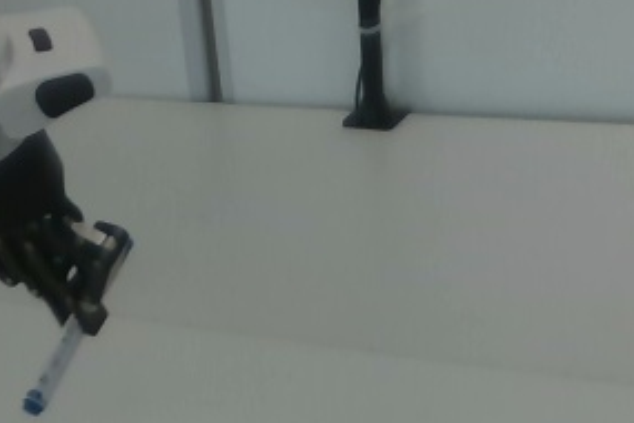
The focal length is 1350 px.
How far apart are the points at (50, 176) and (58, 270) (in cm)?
7.4
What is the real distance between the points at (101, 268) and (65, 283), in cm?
4.6
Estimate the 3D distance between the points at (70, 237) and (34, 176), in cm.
4.9
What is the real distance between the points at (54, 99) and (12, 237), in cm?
12.3
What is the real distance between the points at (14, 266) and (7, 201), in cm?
8.6
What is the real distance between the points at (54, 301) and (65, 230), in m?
0.10
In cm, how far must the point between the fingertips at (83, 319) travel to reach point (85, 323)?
2.2
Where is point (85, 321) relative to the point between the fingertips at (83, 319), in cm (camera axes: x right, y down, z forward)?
0.3, 0.3, -2.3
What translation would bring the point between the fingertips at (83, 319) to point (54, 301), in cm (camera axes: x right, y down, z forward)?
-1.8, -1.1, -1.7
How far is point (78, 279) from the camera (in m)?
0.86
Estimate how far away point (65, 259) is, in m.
0.85
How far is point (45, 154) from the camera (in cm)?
77.9
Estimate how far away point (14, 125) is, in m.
0.73
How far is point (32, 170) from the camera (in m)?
0.77
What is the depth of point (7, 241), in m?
0.84
